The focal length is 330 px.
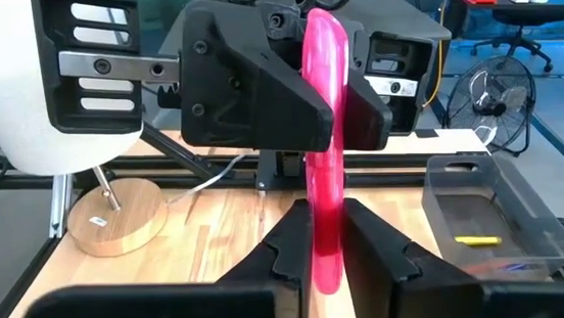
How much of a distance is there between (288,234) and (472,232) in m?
0.532

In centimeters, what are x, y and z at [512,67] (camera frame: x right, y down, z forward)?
(131.7, -51.9, 180.1)

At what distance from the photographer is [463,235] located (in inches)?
19.77

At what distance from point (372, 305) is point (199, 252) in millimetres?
464

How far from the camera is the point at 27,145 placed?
365 mm

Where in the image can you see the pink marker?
(328, 191)

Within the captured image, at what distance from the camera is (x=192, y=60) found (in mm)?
130

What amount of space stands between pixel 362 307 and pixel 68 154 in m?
0.397

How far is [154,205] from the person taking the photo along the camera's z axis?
1.760 ft

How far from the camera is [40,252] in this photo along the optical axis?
50.7cm

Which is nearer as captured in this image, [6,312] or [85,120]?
[85,120]

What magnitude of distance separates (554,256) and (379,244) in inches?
19.17

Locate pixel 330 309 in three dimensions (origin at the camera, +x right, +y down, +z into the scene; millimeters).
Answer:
(63, 193, 423)

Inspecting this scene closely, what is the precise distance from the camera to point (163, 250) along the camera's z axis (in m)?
0.505

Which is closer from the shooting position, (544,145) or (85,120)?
(85,120)

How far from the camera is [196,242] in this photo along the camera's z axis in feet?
1.684

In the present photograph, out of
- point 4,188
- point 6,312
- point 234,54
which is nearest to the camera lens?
point 234,54

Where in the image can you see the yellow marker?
(475, 239)

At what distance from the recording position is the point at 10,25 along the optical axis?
0.987ft
